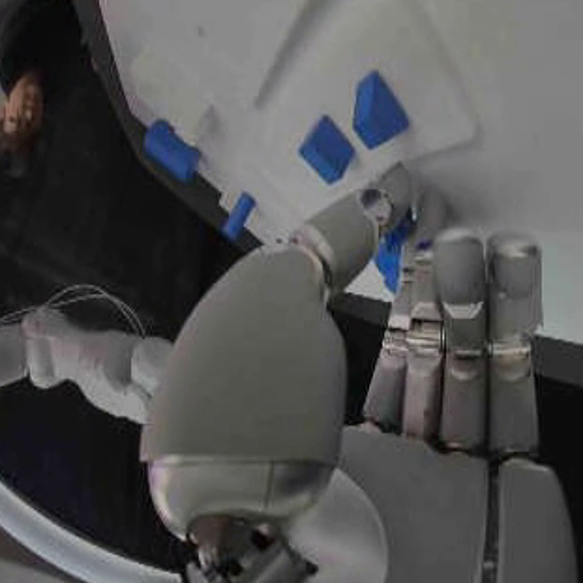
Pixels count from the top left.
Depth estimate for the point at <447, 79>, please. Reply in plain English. It's about 0.059 metres away.
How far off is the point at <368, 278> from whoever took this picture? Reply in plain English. I'd estimate 0.296 metres.
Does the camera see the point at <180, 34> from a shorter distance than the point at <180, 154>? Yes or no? Yes
